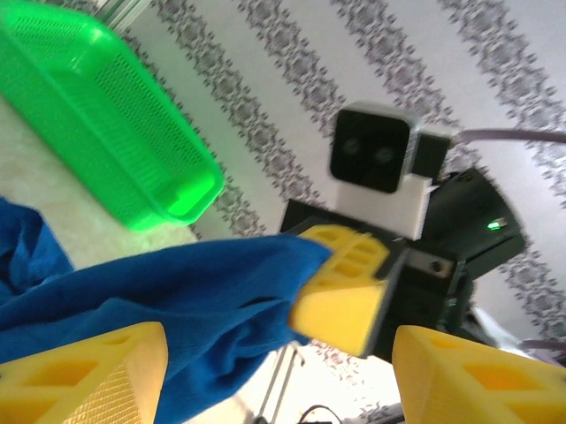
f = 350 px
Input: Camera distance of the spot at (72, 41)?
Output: Approx. 577 mm.
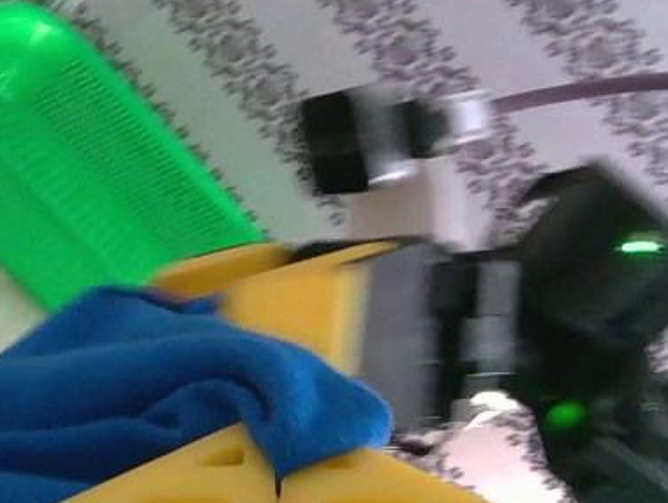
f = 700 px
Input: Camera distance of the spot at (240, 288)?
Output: Approx. 198 mm.
